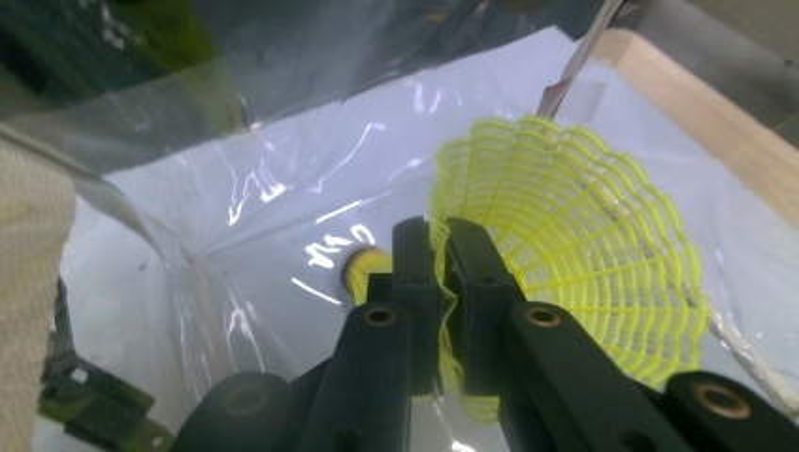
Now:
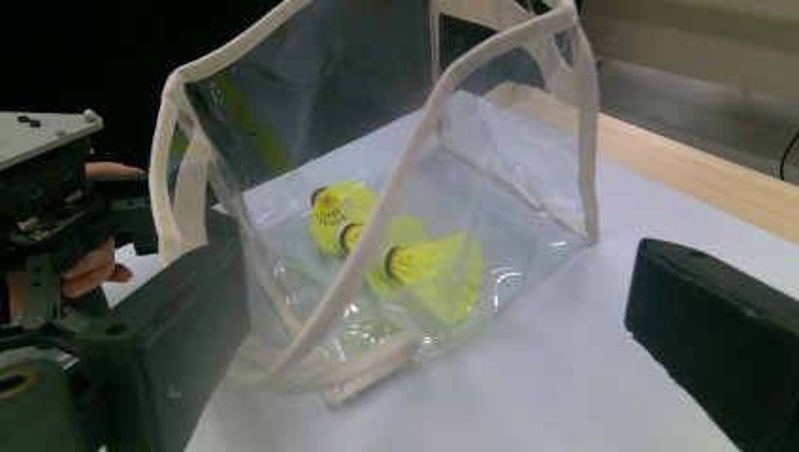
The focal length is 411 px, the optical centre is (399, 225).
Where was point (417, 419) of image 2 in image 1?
out of view
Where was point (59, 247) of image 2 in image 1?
out of view
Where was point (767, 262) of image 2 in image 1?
out of view
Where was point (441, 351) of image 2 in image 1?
out of view
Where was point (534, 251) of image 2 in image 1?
hidden
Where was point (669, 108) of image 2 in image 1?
[705, 68]
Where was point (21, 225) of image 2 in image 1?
out of view
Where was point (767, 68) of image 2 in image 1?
out of view
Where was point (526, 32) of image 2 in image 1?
out of view
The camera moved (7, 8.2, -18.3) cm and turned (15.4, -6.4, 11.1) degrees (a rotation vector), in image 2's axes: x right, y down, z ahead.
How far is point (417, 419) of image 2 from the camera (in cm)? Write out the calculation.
Match in image 1: out of view, so can't triangulate
Depth by eye ≈ 25.8 cm
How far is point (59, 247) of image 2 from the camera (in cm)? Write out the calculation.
Match in image 1: out of view, so can't triangulate
Depth by eye ≈ 23.2 cm
